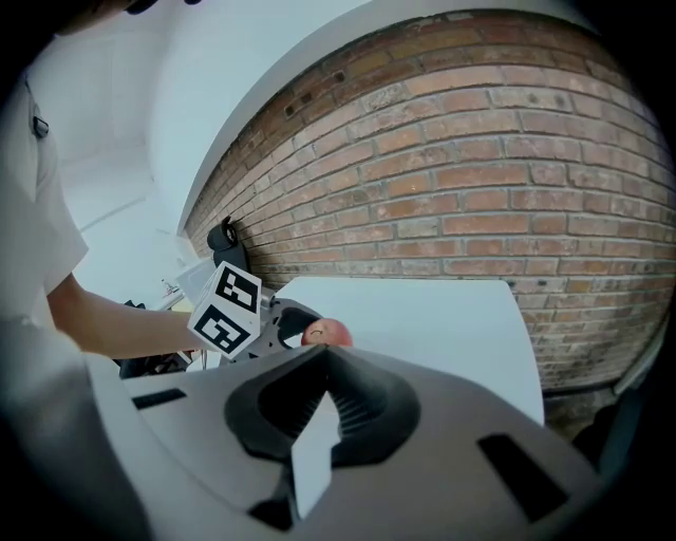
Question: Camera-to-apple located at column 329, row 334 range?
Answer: 21.9 cm.

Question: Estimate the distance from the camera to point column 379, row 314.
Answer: 39.0 cm.

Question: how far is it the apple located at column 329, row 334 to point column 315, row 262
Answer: 45.5 cm.

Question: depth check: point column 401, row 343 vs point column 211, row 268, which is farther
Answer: Point column 211, row 268.

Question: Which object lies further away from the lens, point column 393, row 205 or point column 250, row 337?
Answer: Point column 393, row 205.

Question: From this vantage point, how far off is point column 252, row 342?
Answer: 16.9 cm.

